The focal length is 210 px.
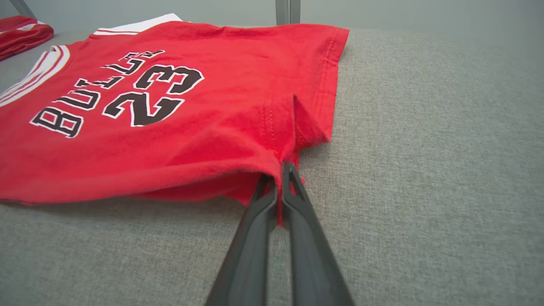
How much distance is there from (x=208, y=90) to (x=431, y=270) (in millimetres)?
208

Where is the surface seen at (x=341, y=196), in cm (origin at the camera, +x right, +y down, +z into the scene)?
(4.5, 3.0, 13.5)

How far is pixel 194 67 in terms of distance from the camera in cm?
22.6

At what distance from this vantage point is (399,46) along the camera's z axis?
10.07 inches

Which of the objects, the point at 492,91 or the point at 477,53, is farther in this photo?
the point at 477,53

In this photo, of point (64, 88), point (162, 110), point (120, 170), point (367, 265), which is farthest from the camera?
point (64, 88)

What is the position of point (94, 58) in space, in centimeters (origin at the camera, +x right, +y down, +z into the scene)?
(-23.2, -12.0, 26.6)

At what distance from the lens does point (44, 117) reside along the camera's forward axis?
0.187m

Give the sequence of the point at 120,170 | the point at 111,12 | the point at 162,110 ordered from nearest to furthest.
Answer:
1. the point at 120,170
2. the point at 162,110
3. the point at 111,12

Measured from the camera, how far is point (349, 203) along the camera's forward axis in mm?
132

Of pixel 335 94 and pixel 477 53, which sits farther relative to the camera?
pixel 477 53

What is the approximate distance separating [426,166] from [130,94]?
0.262m

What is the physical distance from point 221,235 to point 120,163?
0.315ft

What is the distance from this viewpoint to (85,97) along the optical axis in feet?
0.668

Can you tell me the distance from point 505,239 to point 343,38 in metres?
0.228

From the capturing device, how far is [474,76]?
0.700 feet

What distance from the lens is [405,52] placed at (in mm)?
246

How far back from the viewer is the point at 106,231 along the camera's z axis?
0.428 ft

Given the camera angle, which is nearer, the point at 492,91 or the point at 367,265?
the point at 367,265

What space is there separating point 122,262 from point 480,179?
0.775 feet

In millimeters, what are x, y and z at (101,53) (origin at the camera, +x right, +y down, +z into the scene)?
(-229, -130, 273)

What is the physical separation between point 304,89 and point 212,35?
17.1 cm

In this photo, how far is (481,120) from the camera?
172 millimetres
